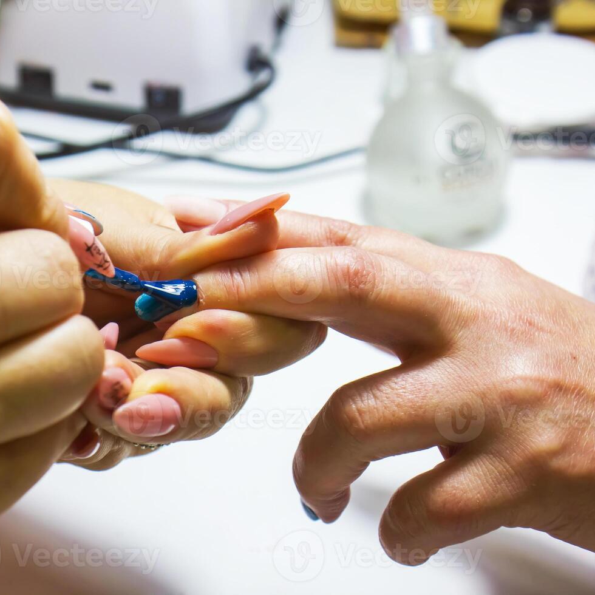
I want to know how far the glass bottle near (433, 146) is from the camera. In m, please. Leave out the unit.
0.497
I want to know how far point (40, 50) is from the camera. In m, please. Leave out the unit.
0.584
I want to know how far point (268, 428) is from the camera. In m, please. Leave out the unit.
0.440
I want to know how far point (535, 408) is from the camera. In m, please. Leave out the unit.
0.366
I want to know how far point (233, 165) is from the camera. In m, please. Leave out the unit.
0.566
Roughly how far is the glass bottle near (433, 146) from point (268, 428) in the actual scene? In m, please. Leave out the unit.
0.153
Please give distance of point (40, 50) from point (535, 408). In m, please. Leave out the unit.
0.333
